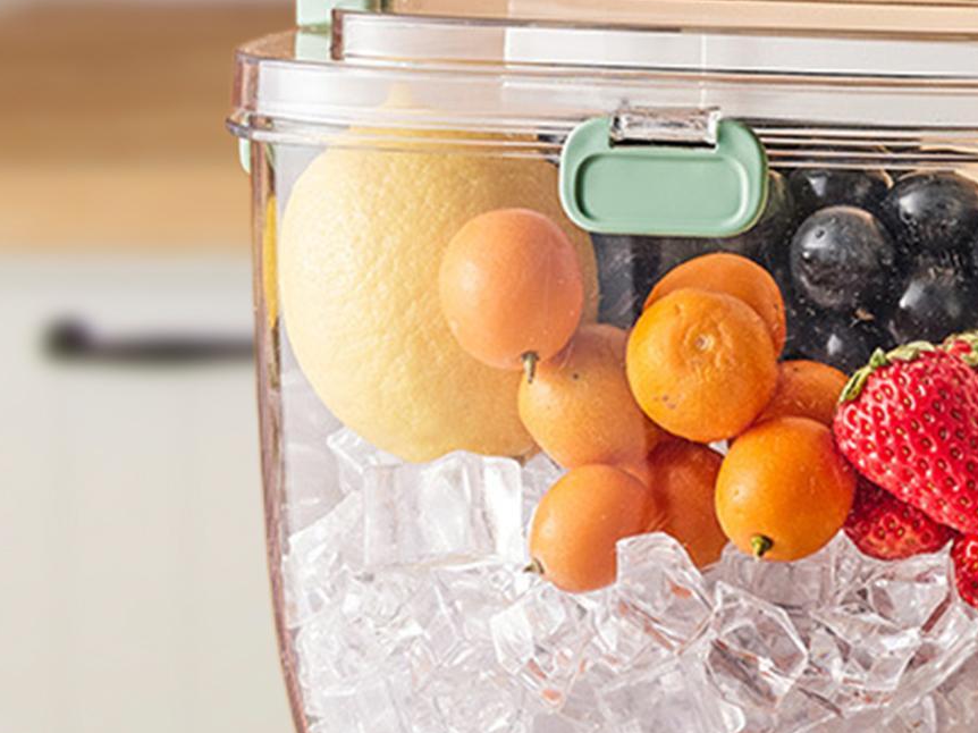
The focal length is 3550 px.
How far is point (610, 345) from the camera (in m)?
0.642
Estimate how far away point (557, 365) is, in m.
0.641
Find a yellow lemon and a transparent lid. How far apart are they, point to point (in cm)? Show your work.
Yellow lemon: pixel (396, 291), depth: about 65.2 cm
Transparent lid: pixel (770, 69), depth: about 63.8 cm
Offset in the image plane: about 8.0 cm
Depth offset = 65.2 - 63.8 = 1.4 cm
Total distance = sqrt(offset in the image plane^2 + depth offset^2) = sqrt(8.0^2 + 1.4^2) = 8.1 cm
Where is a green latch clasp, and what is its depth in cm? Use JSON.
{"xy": [663, 175], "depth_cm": 63.1}
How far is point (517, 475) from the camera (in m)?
0.652
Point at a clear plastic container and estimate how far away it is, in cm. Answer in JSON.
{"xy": [671, 305], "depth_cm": 63.4}
